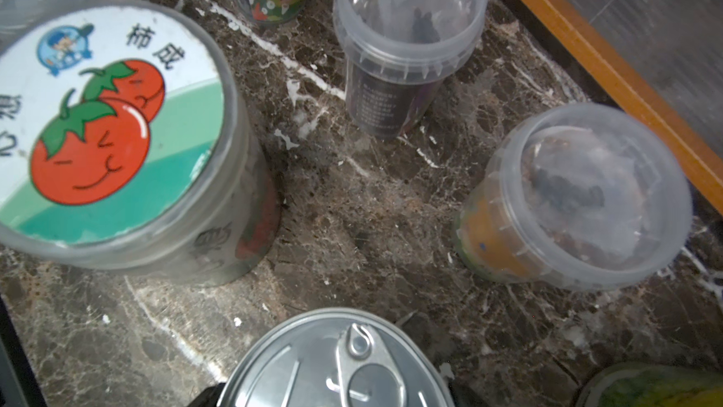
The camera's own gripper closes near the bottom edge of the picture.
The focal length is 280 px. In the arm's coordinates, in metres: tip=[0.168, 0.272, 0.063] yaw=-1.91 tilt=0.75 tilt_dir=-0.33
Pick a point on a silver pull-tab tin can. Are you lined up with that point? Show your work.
Silver pull-tab tin can: pixel (335, 395)
Going straight down, the gripper lands at: (335, 396)
Offset right in the image ≈ 0.001 m
Offset up in the image ≈ 0.004 m
Image right, in the arm's axes = (cos(yaw), sin(yaw)) = (cos(-1.91), sin(-1.91)) = (-0.333, -0.943)
Image up, in the arm's axes = (-sin(yaw), cos(yaw)) = (0.943, -0.333)
Move = offset right × image right + offset up × image up = 0.001 × (-0.333, -0.943) + 0.004 × (0.943, -0.333) = (0.003, -0.002) m
New position = tip + move = (0.168, 0.272) + (0.003, -0.002) = (0.171, 0.270) m
Length of the move = √(0.003² + (-0.002)²) = 0.004 m
Lined up (within 0.02 m)? 0.004 < 0.02, so yes
